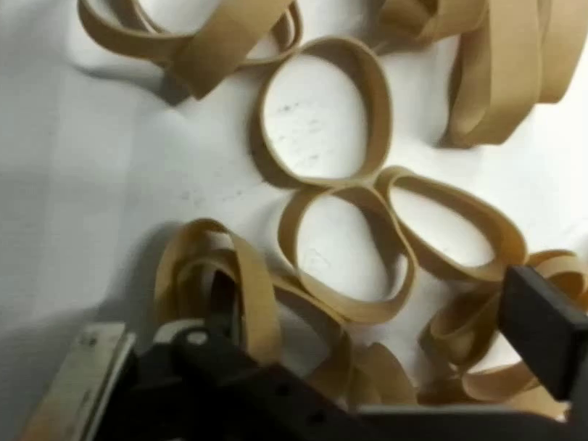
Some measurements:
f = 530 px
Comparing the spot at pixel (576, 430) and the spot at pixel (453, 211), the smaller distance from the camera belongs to the spot at pixel (576, 430).
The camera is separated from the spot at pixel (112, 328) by 11.6 centimeters.
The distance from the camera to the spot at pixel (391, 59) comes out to 16.5 centimeters.
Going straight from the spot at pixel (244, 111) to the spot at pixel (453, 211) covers 7.7 centimeters.
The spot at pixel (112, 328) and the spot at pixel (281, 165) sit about 7.1 centimeters from each other.
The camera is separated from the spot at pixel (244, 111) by 15.9 centimeters.
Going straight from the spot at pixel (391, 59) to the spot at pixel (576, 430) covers 11.8 centimeters.
